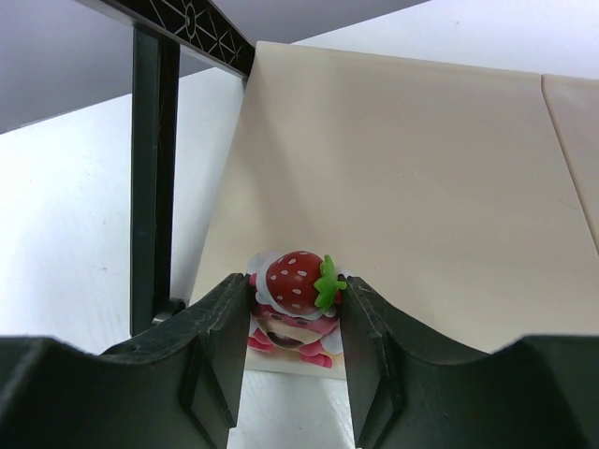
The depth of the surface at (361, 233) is 22 cm.
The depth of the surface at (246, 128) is 25 cm.
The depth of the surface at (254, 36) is 36 cm.
